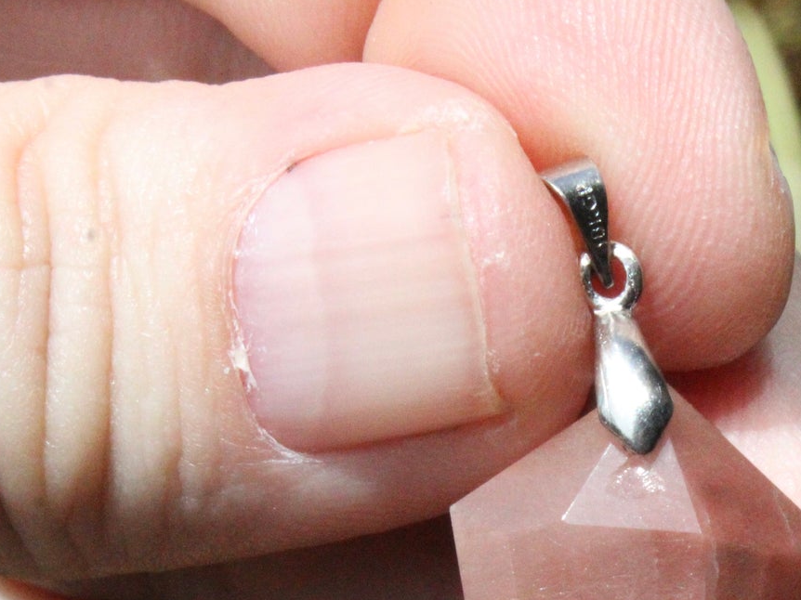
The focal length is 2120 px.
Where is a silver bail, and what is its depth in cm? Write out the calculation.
Position in the image: (612, 317)
Edges: (575, 163), (648, 454)
Apparent size = √((648 − 575)² + (454 − 163)²) = 300 px
Real size ≈ 1.4 cm
Distance from the camera = focal length × real size / apparent size = 2120 × 1.4 / 300 = 9.9 cm
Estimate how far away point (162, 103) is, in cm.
9.4
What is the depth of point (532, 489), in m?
0.093
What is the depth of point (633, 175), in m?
0.099
